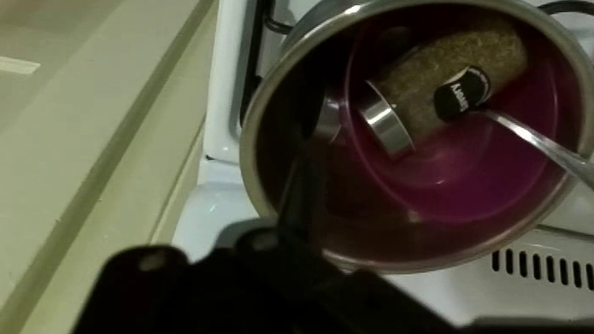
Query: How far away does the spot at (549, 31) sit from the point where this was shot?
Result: 10.3 inches from the camera.
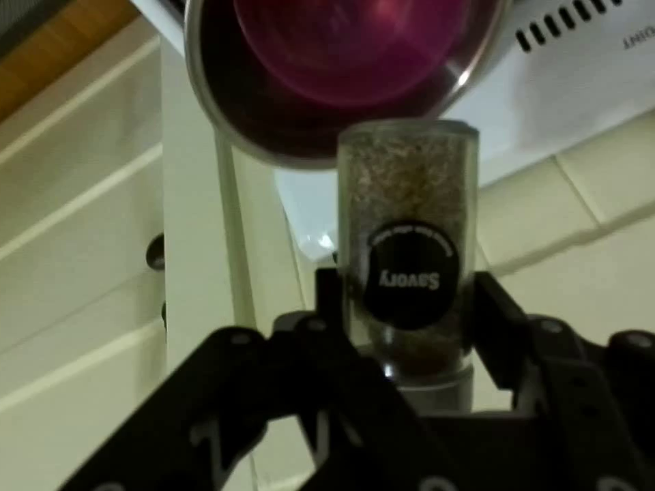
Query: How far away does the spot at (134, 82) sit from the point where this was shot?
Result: 43.5 inches from the camera.
